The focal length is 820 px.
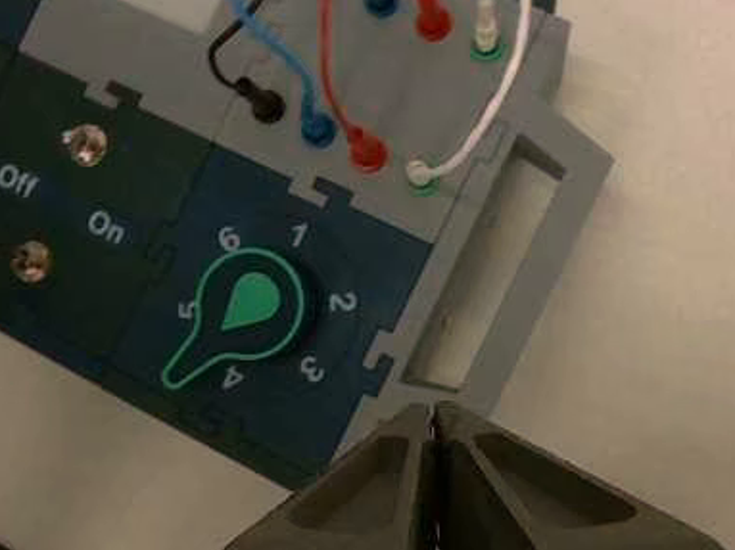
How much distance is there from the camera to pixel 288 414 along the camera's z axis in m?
0.312

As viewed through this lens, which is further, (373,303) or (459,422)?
(373,303)

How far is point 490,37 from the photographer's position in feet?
0.993

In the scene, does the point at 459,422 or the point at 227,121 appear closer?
the point at 459,422

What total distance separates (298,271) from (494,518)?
213mm

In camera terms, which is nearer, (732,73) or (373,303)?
(373,303)

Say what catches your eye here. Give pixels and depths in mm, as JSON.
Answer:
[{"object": "knob", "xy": [240, 320], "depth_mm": 297}]

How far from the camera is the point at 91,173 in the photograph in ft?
1.105

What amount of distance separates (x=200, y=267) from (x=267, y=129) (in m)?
0.060

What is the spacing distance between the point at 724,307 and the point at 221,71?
24.0 cm

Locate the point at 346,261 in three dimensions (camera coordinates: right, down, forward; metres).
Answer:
(-0.008, -0.005, 0.312)

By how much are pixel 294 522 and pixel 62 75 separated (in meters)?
0.300

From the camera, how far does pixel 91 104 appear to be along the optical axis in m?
0.339

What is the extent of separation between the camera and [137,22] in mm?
338

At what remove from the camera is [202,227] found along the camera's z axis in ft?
1.067

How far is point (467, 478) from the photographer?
109 millimetres

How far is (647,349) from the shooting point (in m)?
0.365

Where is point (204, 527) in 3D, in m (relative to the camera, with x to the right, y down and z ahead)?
(-0.080, 0.126, 0.404)
